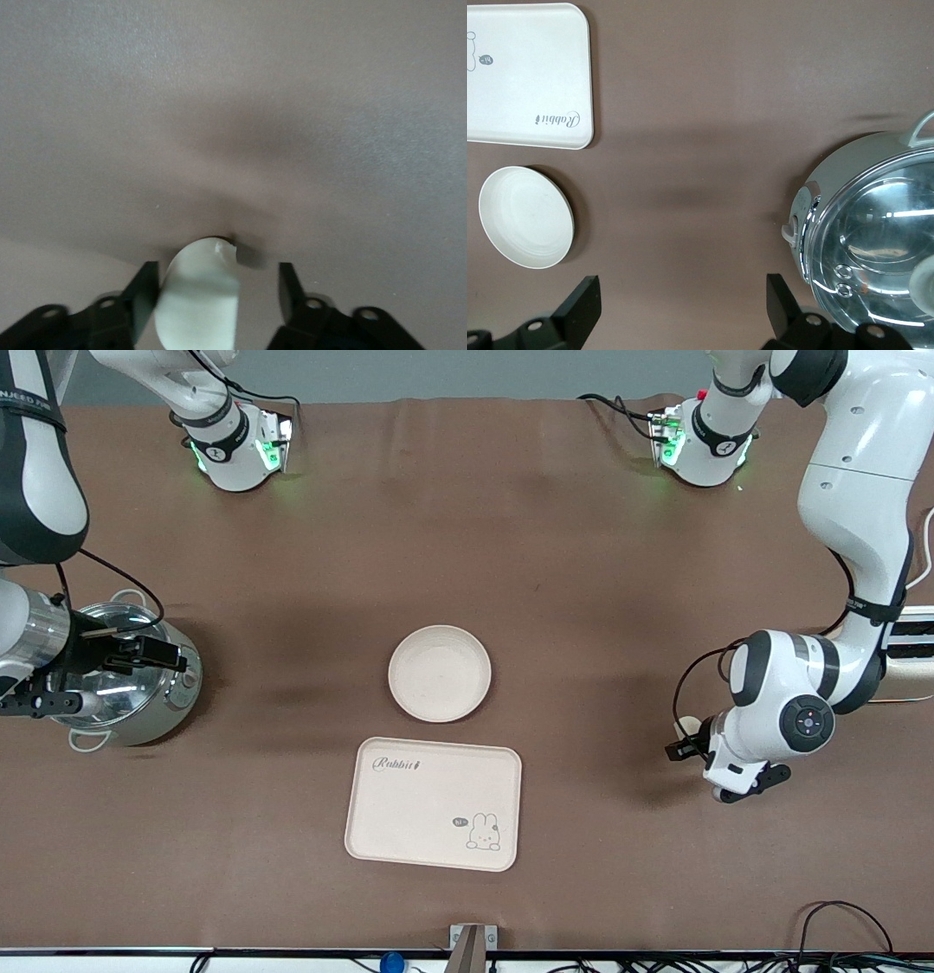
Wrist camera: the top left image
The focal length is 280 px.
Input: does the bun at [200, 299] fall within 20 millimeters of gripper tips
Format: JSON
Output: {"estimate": false}
